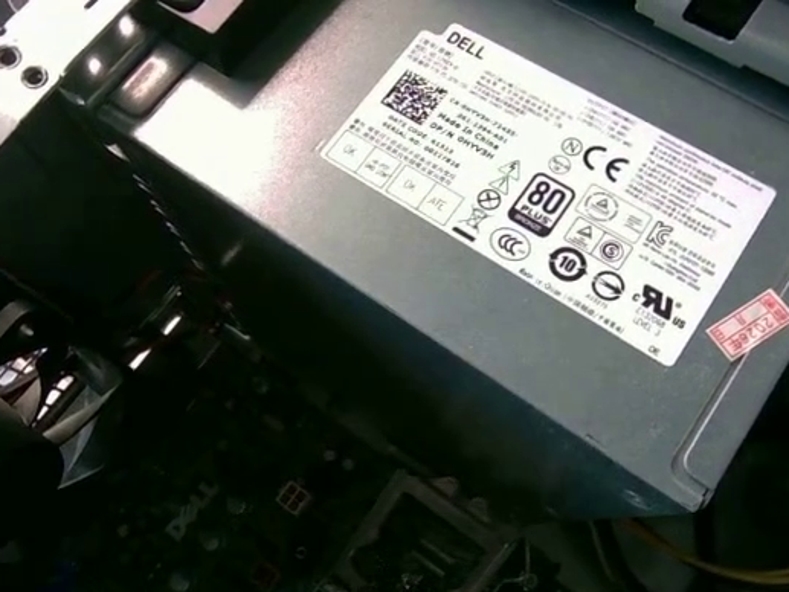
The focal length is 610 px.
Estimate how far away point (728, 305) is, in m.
0.109
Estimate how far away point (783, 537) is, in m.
0.240
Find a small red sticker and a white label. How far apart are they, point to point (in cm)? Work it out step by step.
Small red sticker: pixel (765, 316), depth ~ 10.8 cm
White label: pixel (602, 209), depth ~ 11.5 cm
Offset in the image plane ~ 3.4 cm
Depth offset = 11.5 - 10.8 = 0.7 cm
Total distance = sqrt(offset in the image plane**2 + depth offset**2) = sqrt(3.4**2 + 0.7**2) = 3.5 cm
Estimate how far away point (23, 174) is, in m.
0.131
